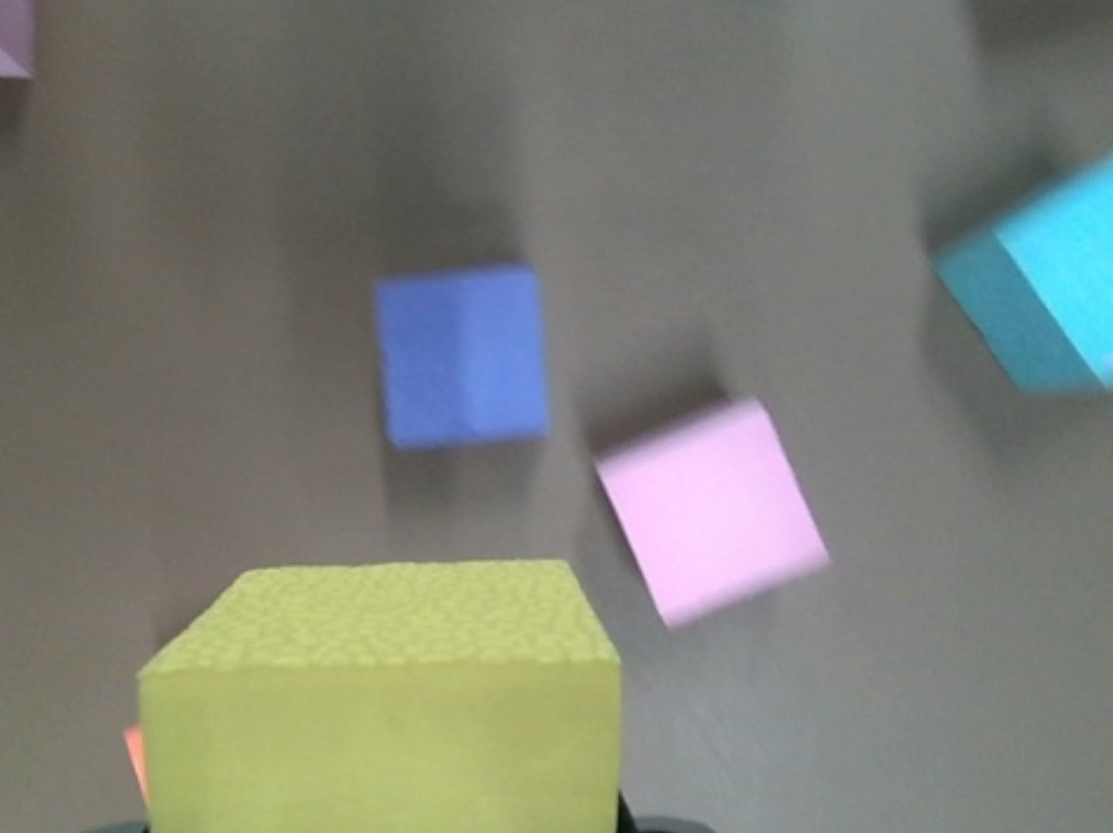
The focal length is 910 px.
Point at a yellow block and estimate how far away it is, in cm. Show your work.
Pixel: (383, 743)
Endpoints: (148, 775), (617, 775)
Span in the image = 617 - 148 = 469 px
Real span ~ 6.0 cm
Distance from the camera = focal length * real span / span in the image = 910 * 6.0 / 469 = 11.6 cm
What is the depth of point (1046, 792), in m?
0.37
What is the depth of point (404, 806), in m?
0.11
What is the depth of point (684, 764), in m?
0.38
